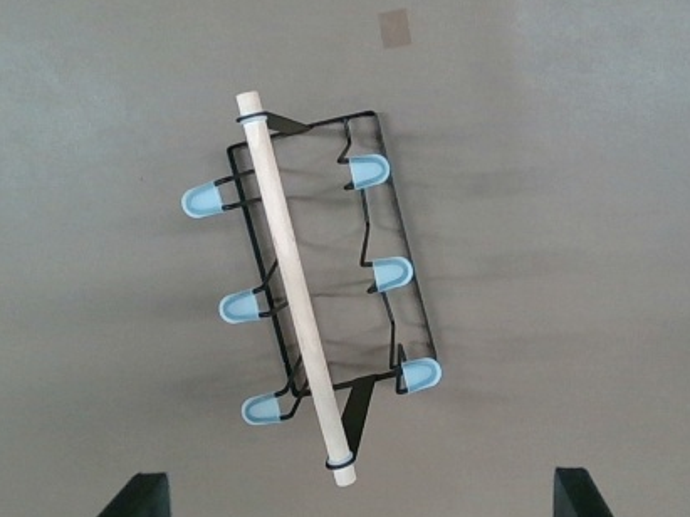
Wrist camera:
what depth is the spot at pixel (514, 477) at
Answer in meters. 0.583
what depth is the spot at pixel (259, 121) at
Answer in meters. 0.381
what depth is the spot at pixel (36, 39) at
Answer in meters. 0.571
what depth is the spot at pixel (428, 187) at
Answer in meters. 0.553
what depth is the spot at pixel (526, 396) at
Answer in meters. 0.571
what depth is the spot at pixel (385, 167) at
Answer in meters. 0.410
